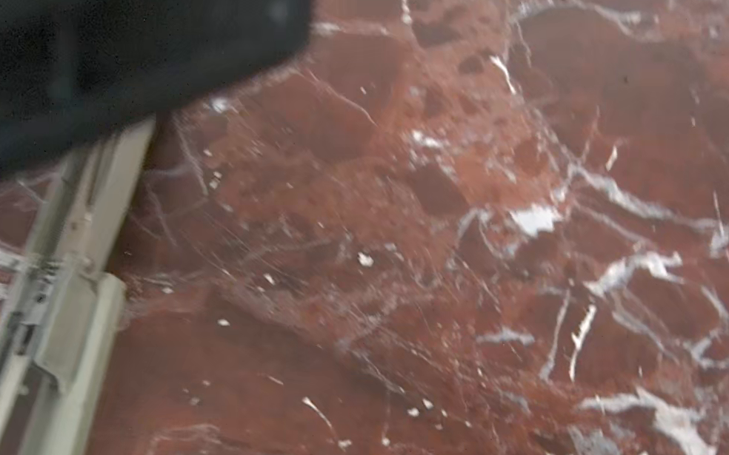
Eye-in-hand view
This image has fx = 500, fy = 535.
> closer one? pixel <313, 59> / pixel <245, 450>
pixel <245, 450>
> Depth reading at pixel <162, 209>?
0.240 m
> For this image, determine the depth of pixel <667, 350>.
0.189 m
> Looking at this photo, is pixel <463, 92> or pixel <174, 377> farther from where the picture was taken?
pixel <463, 92>
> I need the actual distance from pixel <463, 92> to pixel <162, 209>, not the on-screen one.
0.163 m
